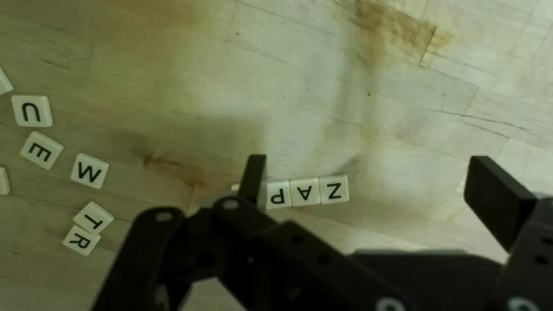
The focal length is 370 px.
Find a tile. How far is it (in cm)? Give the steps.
Location: (32, 110)
Endpoints: (13, 111), (50, 111)
Size in pixels = 50 - 13 = 37 px
True size ≈ 2.0 cm
Depth = focal length * true size / size in pixels = 370 * 2.0 / 37 = 20.0 cm
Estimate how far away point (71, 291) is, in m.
0.27
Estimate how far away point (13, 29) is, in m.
0.20
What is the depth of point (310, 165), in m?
0.24
